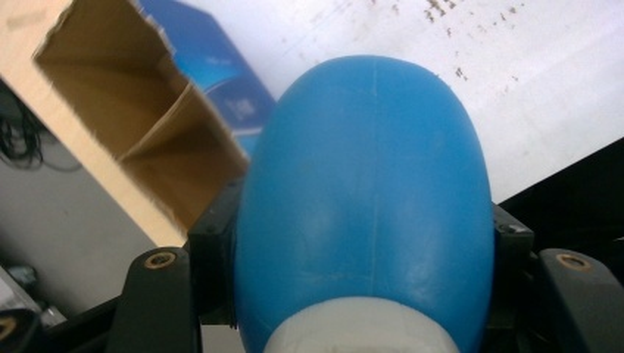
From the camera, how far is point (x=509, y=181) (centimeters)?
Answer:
37.9 centimeters
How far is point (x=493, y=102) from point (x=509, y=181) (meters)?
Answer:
0.098 meters
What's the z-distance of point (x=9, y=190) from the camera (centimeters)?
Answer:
136.1 centimeters
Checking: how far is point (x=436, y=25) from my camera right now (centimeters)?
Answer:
33.9 centimeters
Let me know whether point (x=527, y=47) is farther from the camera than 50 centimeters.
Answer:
nope
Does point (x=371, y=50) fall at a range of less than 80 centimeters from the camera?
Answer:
yep
